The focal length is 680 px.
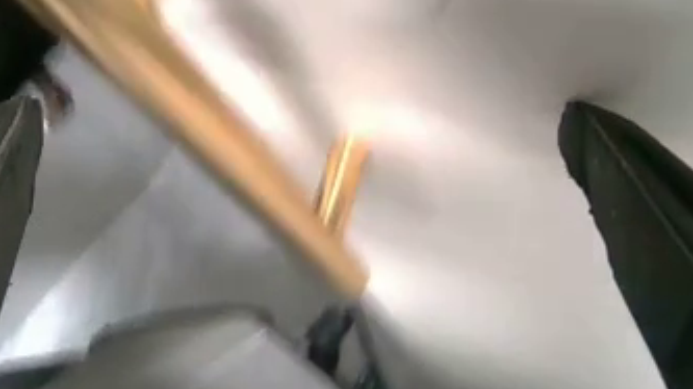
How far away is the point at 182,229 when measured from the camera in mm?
867

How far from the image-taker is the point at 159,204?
0.889 metres

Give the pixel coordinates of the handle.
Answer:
(115, 34)

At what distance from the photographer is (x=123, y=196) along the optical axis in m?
0.884

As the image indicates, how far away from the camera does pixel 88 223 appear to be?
0.863 metres
